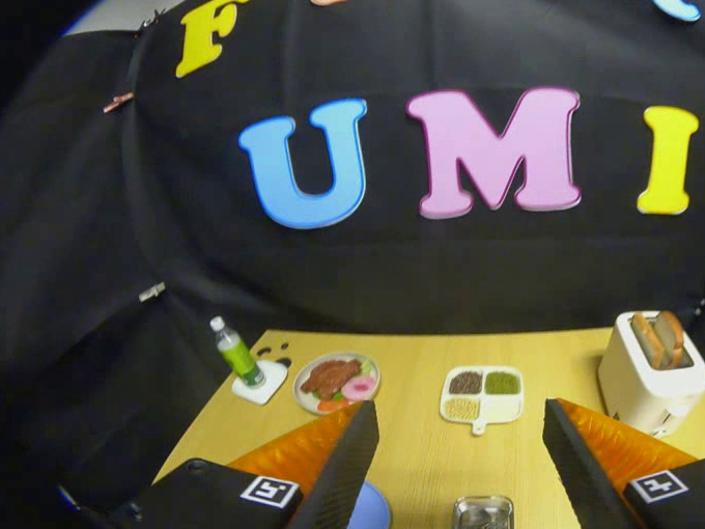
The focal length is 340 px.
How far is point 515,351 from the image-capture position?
2.186 feet

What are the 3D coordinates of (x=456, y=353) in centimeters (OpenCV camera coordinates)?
(23.0, 23.4, 72.4)

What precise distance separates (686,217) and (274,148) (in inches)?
38.92

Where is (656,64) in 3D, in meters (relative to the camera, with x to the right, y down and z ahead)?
(0.560, -0.509, 0.363)

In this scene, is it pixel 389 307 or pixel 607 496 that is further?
pixel 389 307

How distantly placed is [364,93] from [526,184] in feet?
1.329

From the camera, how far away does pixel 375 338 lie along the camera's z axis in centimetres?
86.8

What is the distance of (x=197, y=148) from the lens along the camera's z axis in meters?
0.833

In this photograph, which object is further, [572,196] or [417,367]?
[417,367]

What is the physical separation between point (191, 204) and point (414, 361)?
0.799 m

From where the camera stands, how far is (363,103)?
644 millimetres

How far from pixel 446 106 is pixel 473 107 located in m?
0.054

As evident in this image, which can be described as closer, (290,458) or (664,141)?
(290,458)

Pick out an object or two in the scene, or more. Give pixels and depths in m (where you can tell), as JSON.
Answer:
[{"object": "wire cutlery holder", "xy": [477, 513]}, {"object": "blue plate", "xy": [369, 520], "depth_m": 0.370}]

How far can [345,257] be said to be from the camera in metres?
0.830

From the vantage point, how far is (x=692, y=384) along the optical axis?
24.8cm

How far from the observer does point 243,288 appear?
1.002 metres

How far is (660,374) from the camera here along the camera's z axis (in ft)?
0.950
